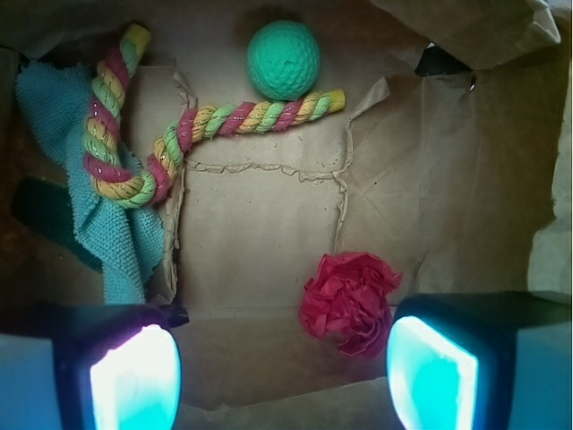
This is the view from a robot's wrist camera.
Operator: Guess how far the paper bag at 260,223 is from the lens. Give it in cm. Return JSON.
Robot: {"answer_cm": 20.3}
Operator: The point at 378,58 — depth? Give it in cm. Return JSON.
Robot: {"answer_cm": 18.8}
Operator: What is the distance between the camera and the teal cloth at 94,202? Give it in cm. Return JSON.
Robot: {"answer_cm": 15.4}
